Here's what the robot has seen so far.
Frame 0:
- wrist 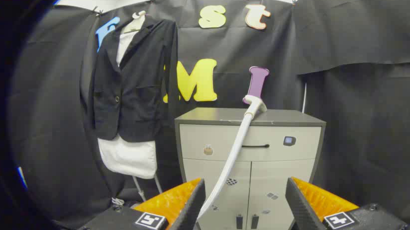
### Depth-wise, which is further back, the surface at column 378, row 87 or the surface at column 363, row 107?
the surface at column 363, row 107

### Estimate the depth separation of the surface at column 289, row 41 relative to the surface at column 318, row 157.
16.2 inches

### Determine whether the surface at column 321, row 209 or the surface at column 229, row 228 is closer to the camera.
the surface at column 321, row 209

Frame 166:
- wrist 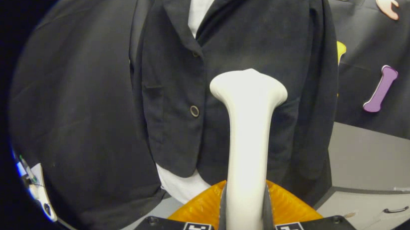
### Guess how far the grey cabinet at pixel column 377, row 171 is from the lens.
5.9 inches

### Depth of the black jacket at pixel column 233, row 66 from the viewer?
9.8 inches

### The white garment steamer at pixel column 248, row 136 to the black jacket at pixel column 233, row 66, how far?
6.5 inches

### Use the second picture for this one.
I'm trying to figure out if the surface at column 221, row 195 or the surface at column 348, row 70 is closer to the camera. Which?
the surface at column 221, row 195

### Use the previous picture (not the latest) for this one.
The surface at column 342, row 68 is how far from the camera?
20.0 inches

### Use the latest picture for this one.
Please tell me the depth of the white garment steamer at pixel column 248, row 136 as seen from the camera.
5.1 inches

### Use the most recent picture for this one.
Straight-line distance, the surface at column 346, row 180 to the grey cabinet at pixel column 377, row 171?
3.7 inches

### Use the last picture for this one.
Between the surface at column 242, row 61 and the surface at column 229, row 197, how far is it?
8.7 inches

